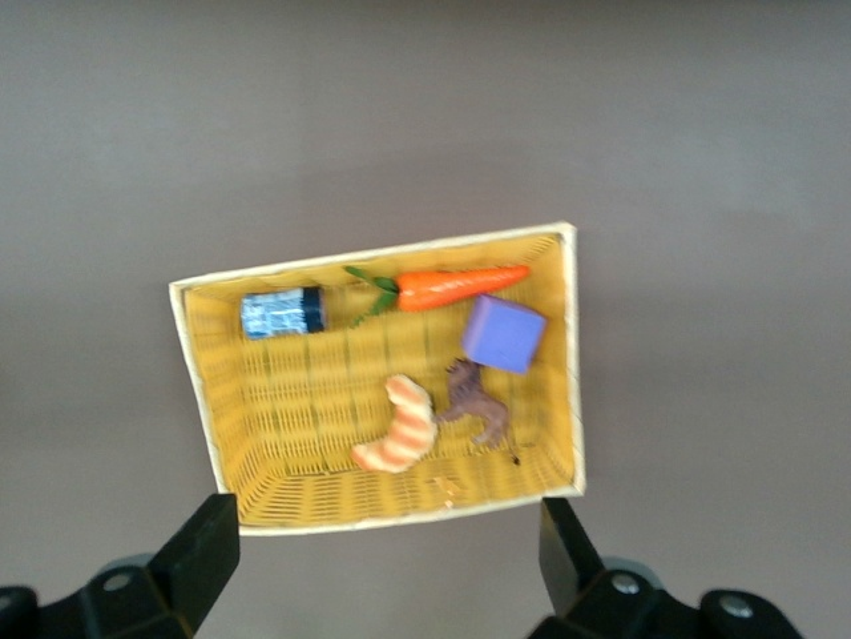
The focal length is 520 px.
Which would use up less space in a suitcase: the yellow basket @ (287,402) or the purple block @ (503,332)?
the purple block

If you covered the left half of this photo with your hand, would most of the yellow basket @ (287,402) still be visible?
no

